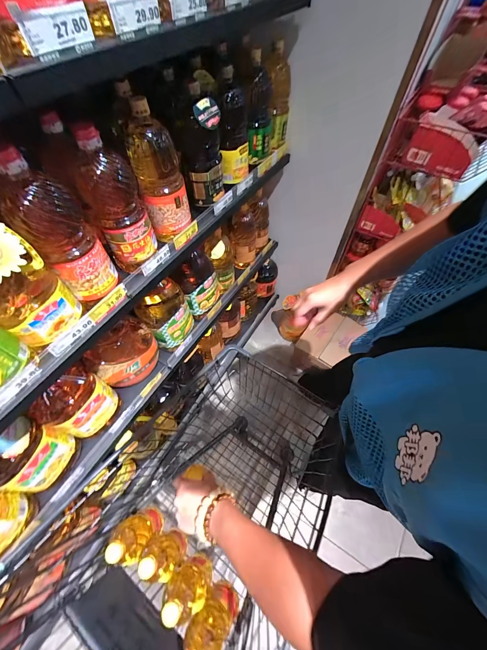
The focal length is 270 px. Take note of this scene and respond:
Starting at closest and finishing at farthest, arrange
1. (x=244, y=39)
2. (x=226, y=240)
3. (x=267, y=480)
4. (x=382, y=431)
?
(x=382, y=431) < (x=244, y=39) < (x=267, y=480) < (x=226, y=240)

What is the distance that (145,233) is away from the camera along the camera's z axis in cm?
57.2

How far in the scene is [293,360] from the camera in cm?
153.8

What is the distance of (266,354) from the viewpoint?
150.7 centimetres

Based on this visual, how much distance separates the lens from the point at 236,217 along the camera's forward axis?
1.03 metres

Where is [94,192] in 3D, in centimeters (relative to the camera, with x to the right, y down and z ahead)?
(-26.9, -24.0, 47.8)

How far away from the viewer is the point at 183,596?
0.58 meters

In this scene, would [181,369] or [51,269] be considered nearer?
[51,269]

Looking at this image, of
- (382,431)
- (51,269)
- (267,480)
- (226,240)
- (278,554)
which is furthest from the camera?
(226,240)

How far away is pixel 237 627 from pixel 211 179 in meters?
1.16

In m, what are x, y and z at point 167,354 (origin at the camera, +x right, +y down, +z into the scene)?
(-0.275, 0.105, 0.955)

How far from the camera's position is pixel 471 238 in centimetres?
25.1

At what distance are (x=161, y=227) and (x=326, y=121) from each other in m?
1.04

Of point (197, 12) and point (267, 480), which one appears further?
point (267, 480)

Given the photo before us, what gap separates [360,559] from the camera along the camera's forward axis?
999 mm

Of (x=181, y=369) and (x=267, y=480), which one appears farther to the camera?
(x=181, y=369)

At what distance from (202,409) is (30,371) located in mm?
901

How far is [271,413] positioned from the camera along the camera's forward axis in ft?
2.93

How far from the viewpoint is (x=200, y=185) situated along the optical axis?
696 millimetres

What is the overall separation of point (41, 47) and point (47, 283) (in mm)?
326

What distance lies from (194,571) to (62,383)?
566mm

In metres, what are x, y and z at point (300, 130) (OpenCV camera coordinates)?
(0.213, -0.730, 0.995)

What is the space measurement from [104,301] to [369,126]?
5.255 ft
